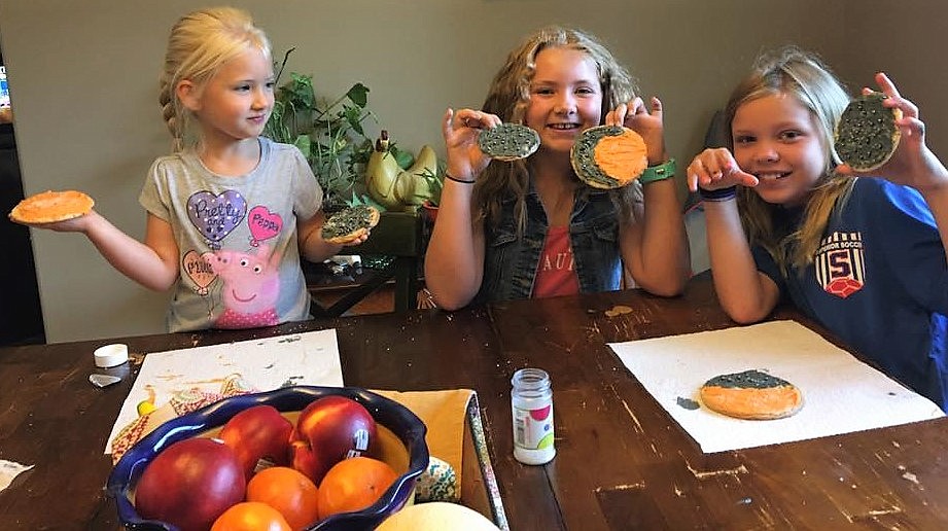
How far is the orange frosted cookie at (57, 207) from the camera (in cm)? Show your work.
Edge pixels: (10, 211), (94, 203)
Physical span ≈ 14.6 cm
Span in pixels = sqrt((94 - 10)^2 + (211 - 203)^2) = 84 px
Focal length ≈ 810 px
Depth = focal length * physical span / span in pixels = 810 * 14.6 / 84 = 140.8 cm
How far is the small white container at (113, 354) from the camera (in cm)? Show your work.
Edge pixels: (93, 359), (129, 353)
Physical span ≈ 6.1 cm
Span in pixels = sqrt((129 - 93)^2 + (359 - 353)^2) = 36 px
Depth = focal length * physical span / span in pixels = 810 * 6.1 / 36 = 137.2 cm
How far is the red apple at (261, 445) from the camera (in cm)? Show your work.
Edge pixels: (245, 409), (284, 465)
Physical span ≈ 6.5 cm
Span in pixels = sqrt((284 - 245)^2 + (465 - 409)^2) = 68 px
Depth = focal length * physical span / span in pixels = 810 * 6.5 / 68 = 77.4 cm
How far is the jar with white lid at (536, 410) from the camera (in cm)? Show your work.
Edge pixels: (530, 368), (535, 465)
Physical span ≈ 11.7 cm
Span in pixels = sqrt((535 - 530)^2 + (465 - 368)^2) = 97 px
Depth = focal length * physical span / span in pixels = 810 * 11.7 / 97 = 97.7 cm
